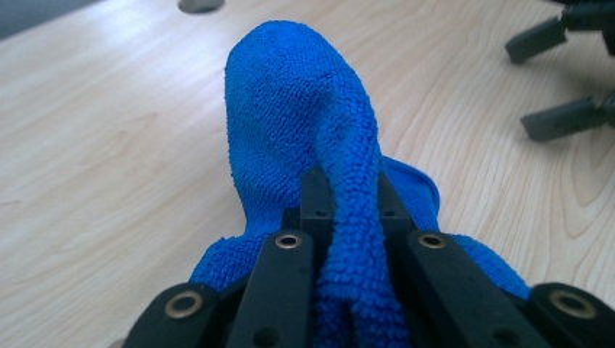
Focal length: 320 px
> How far away from the viewer does the spot at (x=554, y=260) sit? Tell me briefly.
The depth at the spot at (x=554, y=260) is 7.0 inches.
> Give me the range from the camera to the spot at (x=418, y=268). Tell me briefly.
The spot at (x=418, y=268) sits 2.5 inches from the camera.
> Give me the range from the camera to the blue cloth at pixel (x=305, y=109). Use a full sentence.
The estimated depth of the blue cloth at pixel (x=305, y=109) from the camera is 4.2 inches.
> distance from the blue cloth at pixel (x=305, y=109) to the spot at (x=554, y=260)? Use a full sentence.
From the blue cloth at pixel (x=305, y=109) to the spot at (x=554, y=260) it is 6.9 inches.
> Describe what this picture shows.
A black robot gripper is pinching a bright blue cloth above a light wood-grain surface, with part of another black device at the upper right.
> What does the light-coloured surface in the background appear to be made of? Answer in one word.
Wood
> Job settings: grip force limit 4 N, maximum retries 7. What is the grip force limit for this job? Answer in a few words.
4 N
